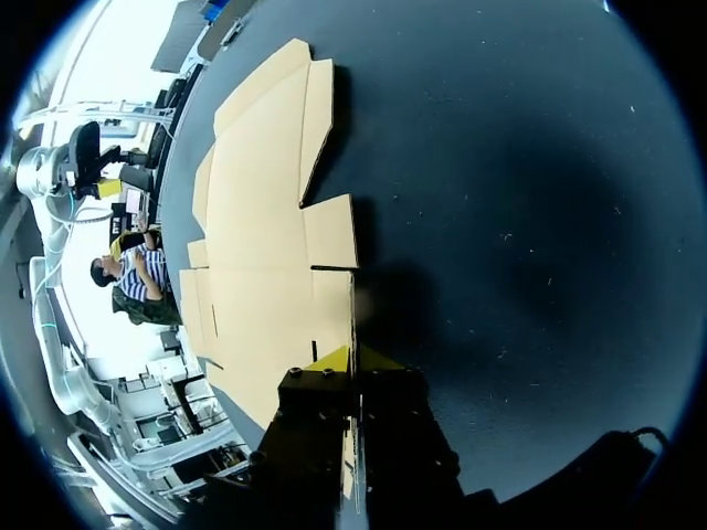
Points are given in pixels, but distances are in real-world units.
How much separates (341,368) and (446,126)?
0.119 metres

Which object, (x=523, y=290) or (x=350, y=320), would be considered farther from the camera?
(x=350, y=320)

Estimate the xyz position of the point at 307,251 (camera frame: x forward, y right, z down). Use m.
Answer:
(0.146, -0.031, -0.009)

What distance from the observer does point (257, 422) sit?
224 mm

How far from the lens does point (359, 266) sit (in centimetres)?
12.5

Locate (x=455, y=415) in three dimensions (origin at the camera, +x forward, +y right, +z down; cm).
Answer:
(9.7, 5.3, 8.1)

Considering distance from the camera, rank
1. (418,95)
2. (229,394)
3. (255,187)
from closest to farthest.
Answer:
(418,95), (255,187), (229,394)

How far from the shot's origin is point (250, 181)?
18.6 cm

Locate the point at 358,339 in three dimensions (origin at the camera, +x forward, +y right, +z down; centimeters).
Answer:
(12.8, 0.1, 4.2)

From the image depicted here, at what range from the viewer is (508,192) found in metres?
0.081

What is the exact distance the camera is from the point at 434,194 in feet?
0.328

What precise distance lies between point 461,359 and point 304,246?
4.46 inches

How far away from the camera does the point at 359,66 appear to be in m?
0.116

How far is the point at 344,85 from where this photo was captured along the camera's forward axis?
0.406 ft

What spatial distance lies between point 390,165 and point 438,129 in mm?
31

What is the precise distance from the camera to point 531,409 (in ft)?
0.241

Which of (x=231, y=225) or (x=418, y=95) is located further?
(x=231, y=225)

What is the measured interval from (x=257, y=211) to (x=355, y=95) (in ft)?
0.389

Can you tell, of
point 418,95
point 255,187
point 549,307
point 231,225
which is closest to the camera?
point 549,307

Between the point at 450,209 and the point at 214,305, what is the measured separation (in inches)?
10.93

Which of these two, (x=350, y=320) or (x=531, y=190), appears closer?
(x=531, y=190)

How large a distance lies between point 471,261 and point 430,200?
34 millimetres

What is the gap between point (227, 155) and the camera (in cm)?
21.7
